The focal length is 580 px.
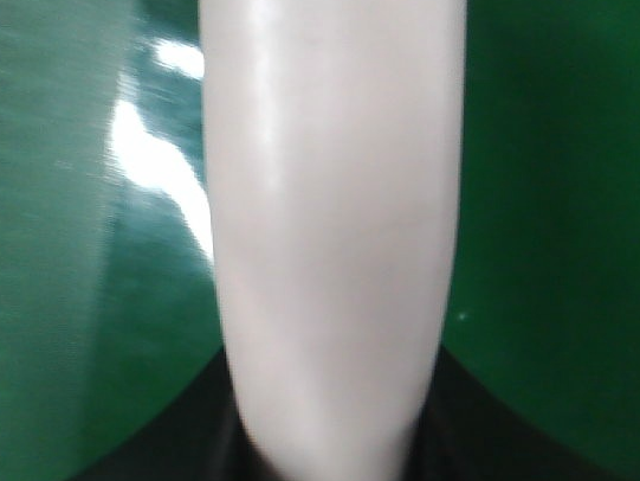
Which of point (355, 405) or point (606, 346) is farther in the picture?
point (606, 346)

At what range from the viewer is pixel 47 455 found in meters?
0.301

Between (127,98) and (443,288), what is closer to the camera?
(443,288)

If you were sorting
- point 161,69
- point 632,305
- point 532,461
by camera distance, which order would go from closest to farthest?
point 532,461 → point 632,305 → point 161,69

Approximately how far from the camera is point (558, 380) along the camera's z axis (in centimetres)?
27.4

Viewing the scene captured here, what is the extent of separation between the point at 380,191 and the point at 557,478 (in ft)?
0.129

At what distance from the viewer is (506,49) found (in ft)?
0.907

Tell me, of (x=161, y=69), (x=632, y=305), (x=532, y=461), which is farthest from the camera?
(x=161, y=69)

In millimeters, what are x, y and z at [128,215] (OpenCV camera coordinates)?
(-96, -13, 296)

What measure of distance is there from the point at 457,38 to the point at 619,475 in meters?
0.262

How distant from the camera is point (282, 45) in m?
0.073

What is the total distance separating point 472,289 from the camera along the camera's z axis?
0.912 feet

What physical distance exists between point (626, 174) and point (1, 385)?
1.047 feet

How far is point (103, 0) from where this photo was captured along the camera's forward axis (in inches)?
11.73

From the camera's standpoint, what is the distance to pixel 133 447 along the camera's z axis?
0.250 ft

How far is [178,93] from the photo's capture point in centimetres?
29.3

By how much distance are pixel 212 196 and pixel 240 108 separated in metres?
0.015

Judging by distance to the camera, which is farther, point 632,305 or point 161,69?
point 161,69

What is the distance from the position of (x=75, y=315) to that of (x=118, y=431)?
0.200 feet

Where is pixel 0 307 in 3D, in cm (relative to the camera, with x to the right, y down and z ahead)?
(-16.1, 3.4, 30.2)

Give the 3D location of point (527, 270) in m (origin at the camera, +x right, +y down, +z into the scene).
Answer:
(0.097, 0.014, 0.275)

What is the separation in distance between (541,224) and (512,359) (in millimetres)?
64

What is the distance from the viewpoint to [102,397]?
29.8 cm
